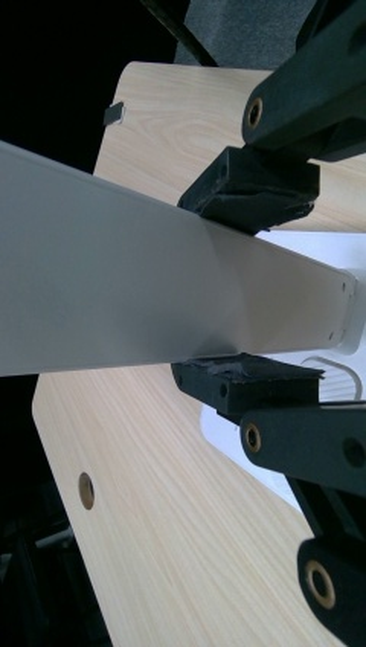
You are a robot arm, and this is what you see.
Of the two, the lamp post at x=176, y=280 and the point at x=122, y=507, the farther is the point at x=122, y=507.
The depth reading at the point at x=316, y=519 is 0.062 meters.
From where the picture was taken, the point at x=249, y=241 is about 0.098 meters away.
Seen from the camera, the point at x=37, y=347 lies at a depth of 0.062 meters.
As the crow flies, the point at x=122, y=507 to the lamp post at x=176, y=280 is 0.384 meters.
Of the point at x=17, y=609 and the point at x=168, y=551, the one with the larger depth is the point at x=17, y=609.
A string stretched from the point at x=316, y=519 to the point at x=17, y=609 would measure 1.734 meters.
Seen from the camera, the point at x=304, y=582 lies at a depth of 0.057 meters.
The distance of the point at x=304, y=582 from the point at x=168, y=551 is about 0.320 meters.
